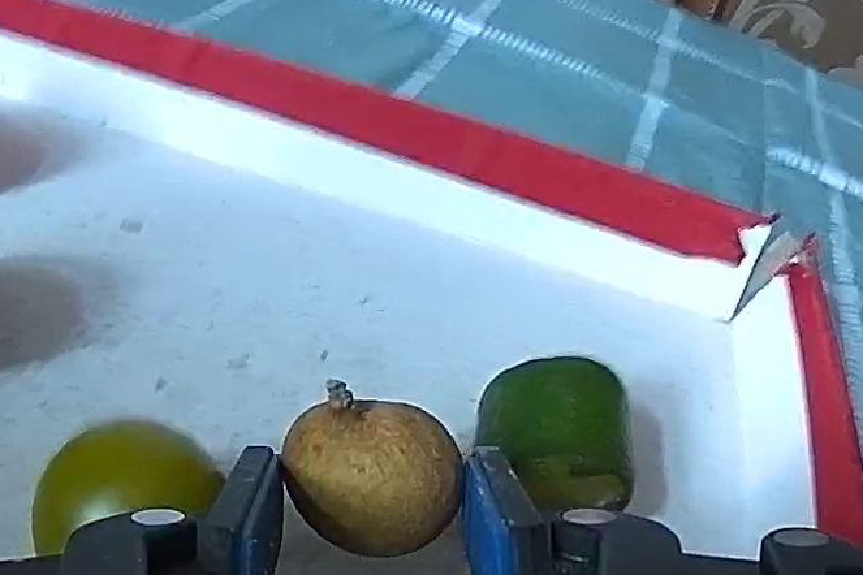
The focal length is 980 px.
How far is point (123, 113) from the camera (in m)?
0.285
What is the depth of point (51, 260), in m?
0.231
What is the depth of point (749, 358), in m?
0.255
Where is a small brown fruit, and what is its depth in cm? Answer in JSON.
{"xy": [369, 467], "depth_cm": 13.6}
